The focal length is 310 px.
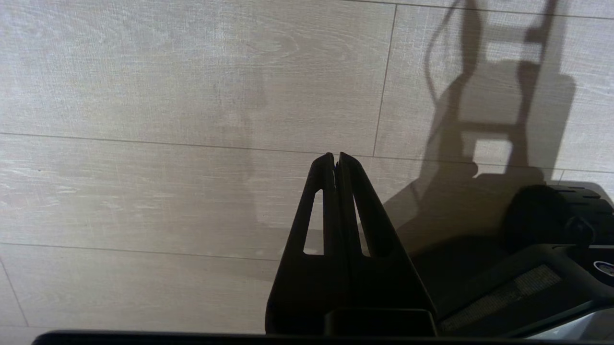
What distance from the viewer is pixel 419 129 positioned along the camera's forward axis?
435 mm

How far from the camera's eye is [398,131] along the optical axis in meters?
0.436

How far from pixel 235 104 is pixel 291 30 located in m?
0.120

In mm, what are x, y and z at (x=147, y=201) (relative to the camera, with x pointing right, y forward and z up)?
(-256, 490, -42)

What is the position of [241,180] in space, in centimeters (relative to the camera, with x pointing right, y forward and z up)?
(-10.2, 47.1, -0.9)

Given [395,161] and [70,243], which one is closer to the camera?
[395,161]

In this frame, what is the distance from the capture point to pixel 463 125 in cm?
43.1

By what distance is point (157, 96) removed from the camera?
423mm

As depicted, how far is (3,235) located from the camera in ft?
1.728

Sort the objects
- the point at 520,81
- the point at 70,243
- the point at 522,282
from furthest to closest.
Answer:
the point at 70,243
the point at 520,81
the point at 522,282

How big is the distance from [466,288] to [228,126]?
35.2cm

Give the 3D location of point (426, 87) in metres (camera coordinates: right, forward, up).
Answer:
(0.153, 0.412, 0.115)

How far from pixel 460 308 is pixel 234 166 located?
0.336 metres

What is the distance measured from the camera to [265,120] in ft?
1.421

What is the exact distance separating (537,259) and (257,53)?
38.3cm

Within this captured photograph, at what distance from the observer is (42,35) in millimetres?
395

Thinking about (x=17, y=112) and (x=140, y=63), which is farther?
(x=17, y=112)

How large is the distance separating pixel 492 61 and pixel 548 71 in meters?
0.074

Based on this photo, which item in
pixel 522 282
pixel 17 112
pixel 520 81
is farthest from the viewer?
pixel 17 112

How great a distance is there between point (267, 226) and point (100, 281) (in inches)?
13.32

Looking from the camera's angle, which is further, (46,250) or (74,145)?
(46,250)

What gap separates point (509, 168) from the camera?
1.494 ft

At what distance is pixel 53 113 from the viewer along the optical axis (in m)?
0.437
